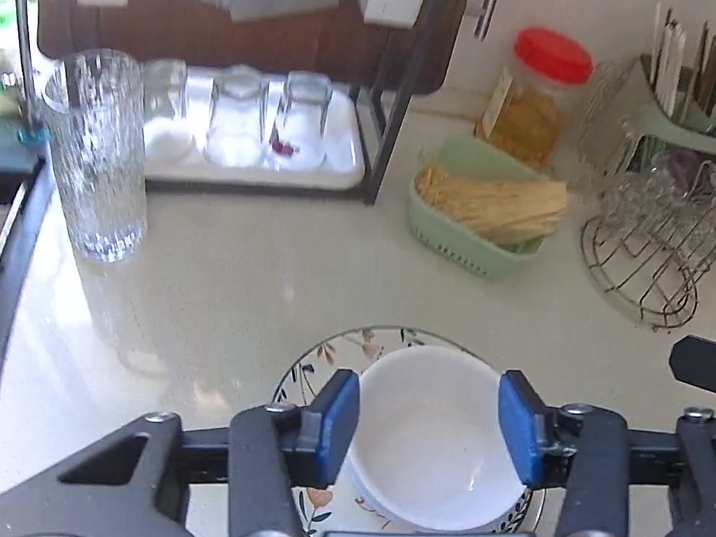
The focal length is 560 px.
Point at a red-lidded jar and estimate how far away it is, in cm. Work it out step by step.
Pixel: (538, 88)
Edge pixels: (501, 78), (571, 112)
Size in the image = √((571 − 501)² + (112 − 78)²) = 78 px
True size ≈ 8.7 cm
Depth = focal length × true size ÷ size in the image = 560 × 8.7 ÷ 78 = 62.5 cm
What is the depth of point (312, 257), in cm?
48.7
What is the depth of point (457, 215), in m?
0.512
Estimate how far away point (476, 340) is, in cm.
48.6
